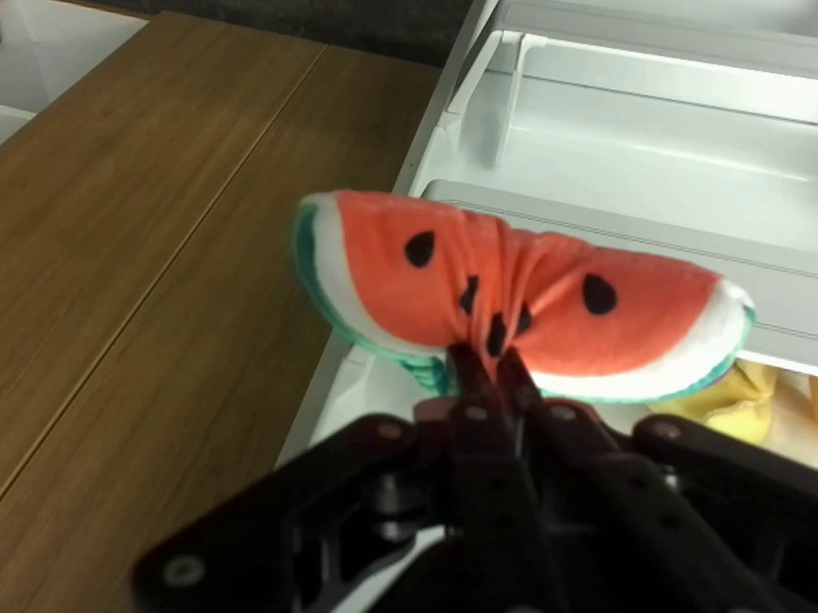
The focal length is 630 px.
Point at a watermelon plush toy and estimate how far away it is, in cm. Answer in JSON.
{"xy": [404, 272], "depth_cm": 16.5}
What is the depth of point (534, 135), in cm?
71.2
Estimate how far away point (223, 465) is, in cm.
59.6
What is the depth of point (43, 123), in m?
0.965
